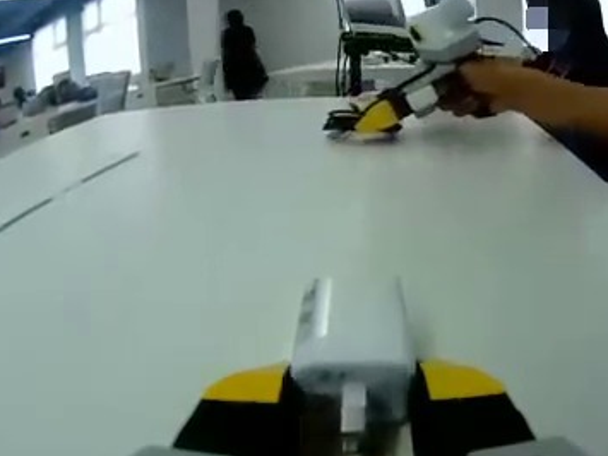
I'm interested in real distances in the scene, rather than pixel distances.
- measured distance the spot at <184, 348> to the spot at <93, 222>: 0.20 meters
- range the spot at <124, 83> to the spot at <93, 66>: 4.19 meters
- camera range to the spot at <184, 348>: 0.15 meters
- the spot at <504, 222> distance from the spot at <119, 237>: 0.28 meters
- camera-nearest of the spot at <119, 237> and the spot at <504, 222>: the spot at <504, 222>
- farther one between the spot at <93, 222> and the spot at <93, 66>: the spot at <93, 66>
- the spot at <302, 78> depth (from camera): 2.23 meters
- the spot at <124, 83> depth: 2.36 meters
